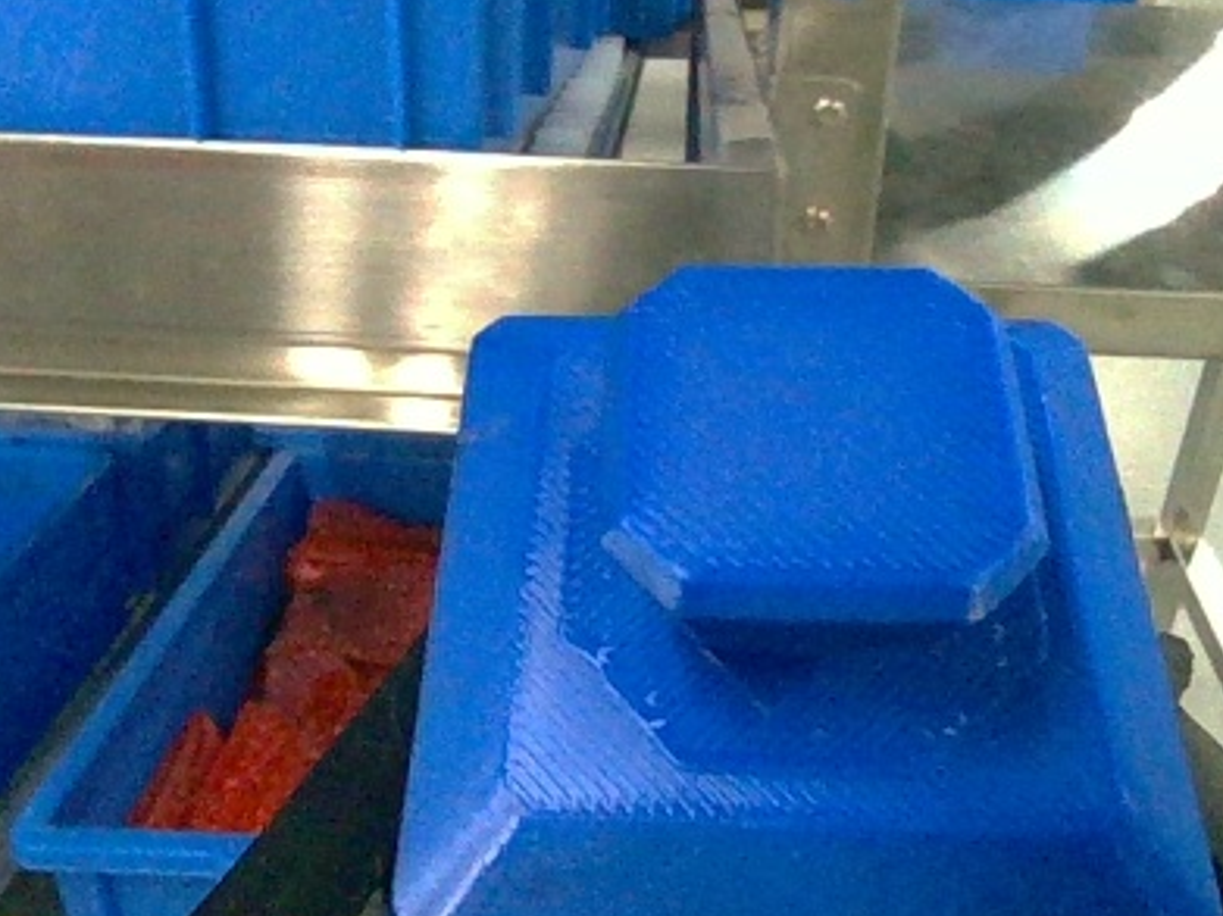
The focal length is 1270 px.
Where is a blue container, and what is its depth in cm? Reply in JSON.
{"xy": [799, 801], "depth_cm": 6.2}
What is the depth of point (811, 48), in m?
0.51
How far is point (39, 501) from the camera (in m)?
1.05
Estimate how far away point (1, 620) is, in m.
0.89
